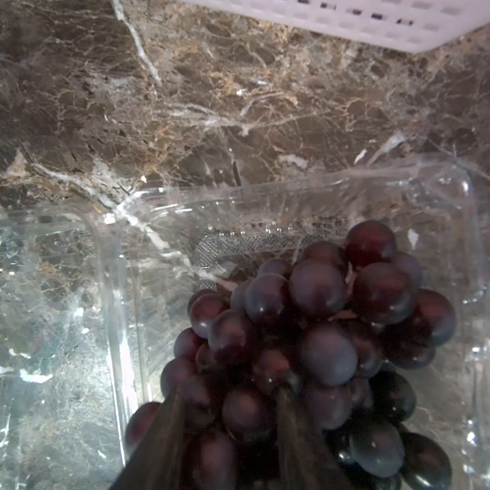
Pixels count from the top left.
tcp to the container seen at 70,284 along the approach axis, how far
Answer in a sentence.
In the gripper's forward direction, the gap from the tips to the container seen at 70,284 measures 8.1 centimeters.
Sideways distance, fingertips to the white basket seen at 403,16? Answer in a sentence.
The TCP must translate sideways to align with the white basket seen at 403,16, by 6.9 centimeters to the right.
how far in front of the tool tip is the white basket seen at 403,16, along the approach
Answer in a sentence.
Projected onto the approach axis, the distance from the fingertips to the white basket seen at 403,16 comes to 7.7 centimeters.
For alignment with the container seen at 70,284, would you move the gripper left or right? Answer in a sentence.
Compared with the jaws, the container seen at 70,284 is off to the left.
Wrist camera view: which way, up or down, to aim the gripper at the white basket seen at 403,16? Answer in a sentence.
Aiming the end effector at the white basket seen at 403,16 requires, in the camera image, a move up.
